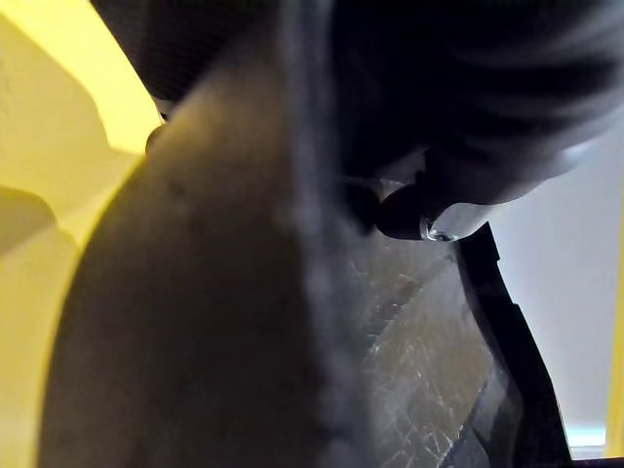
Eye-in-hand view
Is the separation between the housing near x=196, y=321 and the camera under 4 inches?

Yes.

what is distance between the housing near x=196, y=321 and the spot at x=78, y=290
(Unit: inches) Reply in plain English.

As the crow flies, the housing near x=196, y=321 to the spot at x=78, y=290 is 1.4 inches.

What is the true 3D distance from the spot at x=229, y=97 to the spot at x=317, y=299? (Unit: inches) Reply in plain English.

The spot at x=229, y=97 and the spot at x=317, y=299 sit about 1.9 inches from each other.

